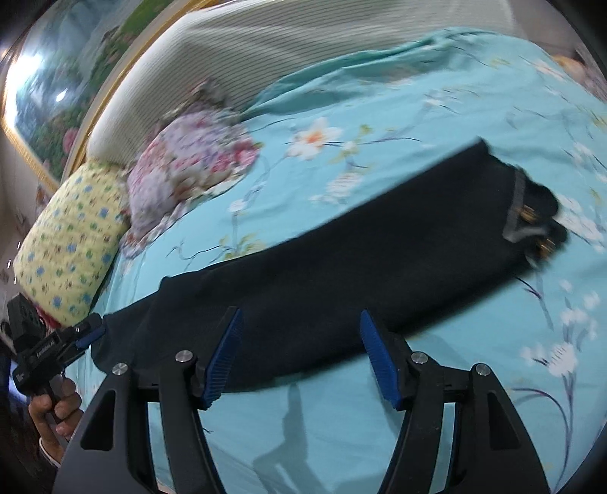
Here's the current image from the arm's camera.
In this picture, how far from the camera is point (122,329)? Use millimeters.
310 mm.
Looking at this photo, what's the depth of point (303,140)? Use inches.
14.8 in.
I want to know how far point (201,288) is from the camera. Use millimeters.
260 mm.
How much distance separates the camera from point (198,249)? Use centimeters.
35.2 cm.
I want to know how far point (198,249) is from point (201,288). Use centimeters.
11.3 cm.
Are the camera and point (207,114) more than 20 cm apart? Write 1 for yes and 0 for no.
1
